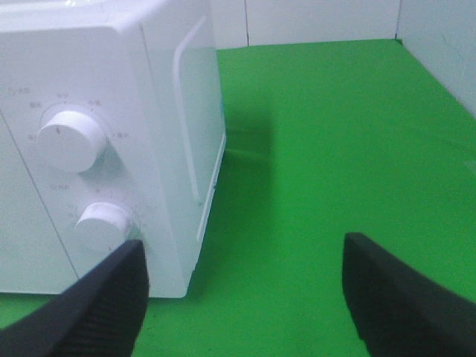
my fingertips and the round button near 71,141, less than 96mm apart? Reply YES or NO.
NO.

